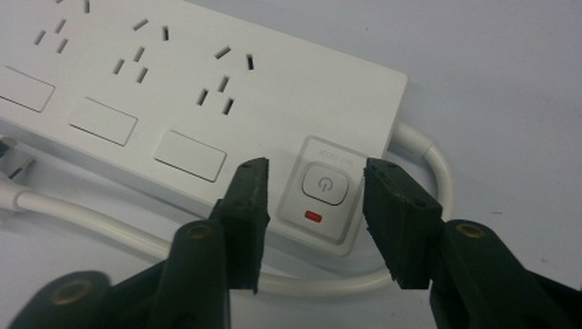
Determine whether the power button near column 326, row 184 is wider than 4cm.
No
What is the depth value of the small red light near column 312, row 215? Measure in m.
Looks like 0.118m.
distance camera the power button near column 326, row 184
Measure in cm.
About 12.0cm from the camera.
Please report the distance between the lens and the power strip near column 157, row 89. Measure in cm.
Its depth is about 13.4cm.
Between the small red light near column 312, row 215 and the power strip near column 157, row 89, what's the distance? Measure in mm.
I get 89mm.
